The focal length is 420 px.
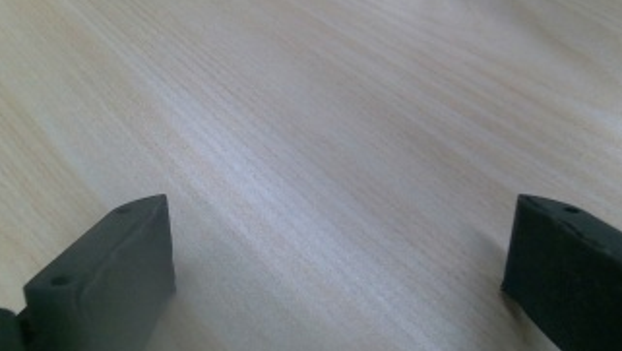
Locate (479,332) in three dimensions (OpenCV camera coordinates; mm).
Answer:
(40, 38, 100)

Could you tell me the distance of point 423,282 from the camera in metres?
0.11

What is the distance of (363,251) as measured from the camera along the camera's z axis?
10.9cm

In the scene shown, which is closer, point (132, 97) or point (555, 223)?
point (555, 223)

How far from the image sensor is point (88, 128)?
0.13 m

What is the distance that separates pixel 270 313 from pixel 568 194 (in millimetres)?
88

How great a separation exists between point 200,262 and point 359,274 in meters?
0.04

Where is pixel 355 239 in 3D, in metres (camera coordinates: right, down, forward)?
(0.012, 0.017, 0.110)

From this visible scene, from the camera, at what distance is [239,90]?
134 mm

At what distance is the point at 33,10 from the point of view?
0.501 ft

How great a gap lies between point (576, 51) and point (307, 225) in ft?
0.37

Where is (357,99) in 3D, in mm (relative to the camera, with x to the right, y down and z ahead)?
(14, -23, 133)

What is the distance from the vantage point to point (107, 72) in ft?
0.45

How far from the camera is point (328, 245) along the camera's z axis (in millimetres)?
109

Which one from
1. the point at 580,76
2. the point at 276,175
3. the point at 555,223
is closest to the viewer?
the point at 555,223

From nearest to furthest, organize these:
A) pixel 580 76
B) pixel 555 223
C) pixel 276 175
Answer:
1. pixel 555 223
2. pixel 276 175
3. pixel 580 76

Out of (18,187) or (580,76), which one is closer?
(18,187)

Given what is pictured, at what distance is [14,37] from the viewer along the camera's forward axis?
14.5 cm

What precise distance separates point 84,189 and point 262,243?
53 millimetres

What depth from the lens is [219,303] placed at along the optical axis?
0.10 metres

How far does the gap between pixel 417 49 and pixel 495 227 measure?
0.216ft

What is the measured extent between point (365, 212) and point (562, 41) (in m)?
0.10

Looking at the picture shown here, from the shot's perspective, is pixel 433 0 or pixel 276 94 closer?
pixel 276 94
